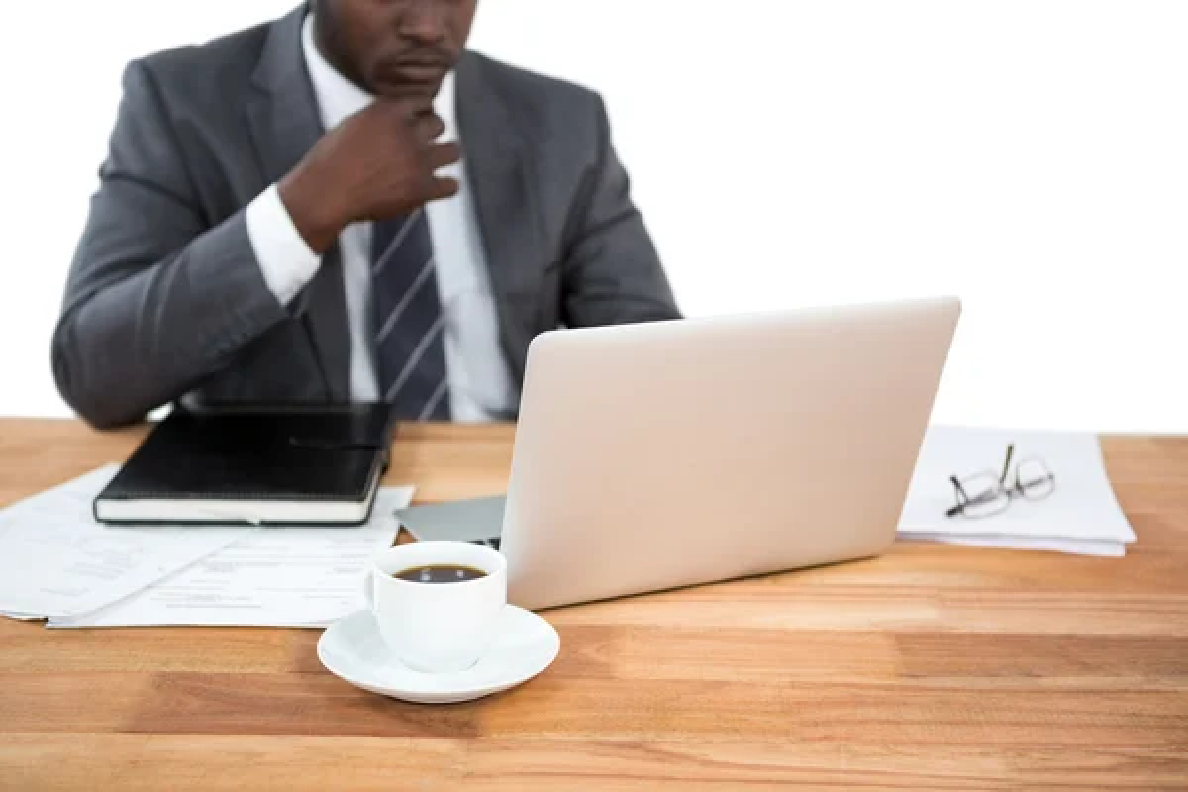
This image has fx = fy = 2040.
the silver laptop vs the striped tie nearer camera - The silver laptop
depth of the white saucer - 127cm
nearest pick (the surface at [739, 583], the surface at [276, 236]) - The surface at [739, 583]
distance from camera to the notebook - 162cm
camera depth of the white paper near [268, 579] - 145cm
